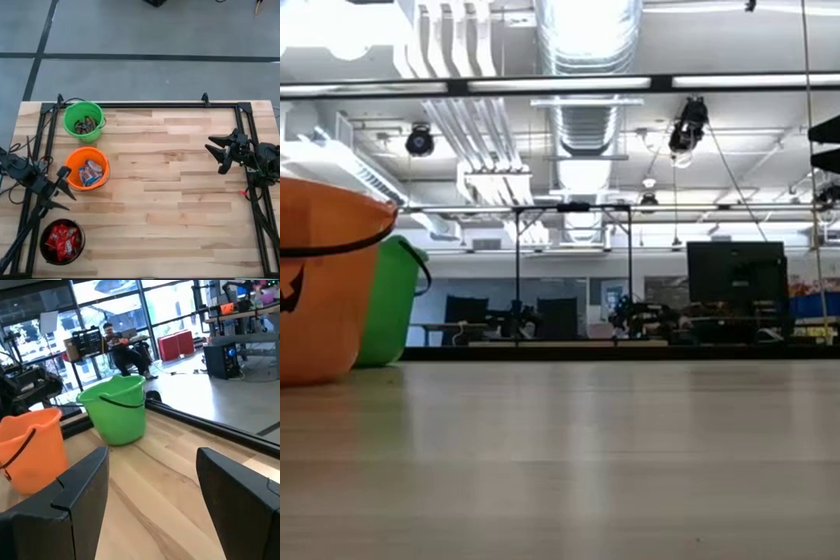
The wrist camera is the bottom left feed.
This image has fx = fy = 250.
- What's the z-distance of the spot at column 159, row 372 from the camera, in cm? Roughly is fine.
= 516
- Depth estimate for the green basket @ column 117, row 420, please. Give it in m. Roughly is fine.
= 0.55
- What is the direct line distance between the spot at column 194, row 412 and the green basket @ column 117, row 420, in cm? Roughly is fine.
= 250
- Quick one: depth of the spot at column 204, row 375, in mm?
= 4262
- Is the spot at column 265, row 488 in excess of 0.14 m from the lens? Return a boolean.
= False
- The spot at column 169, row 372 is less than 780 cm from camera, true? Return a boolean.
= True
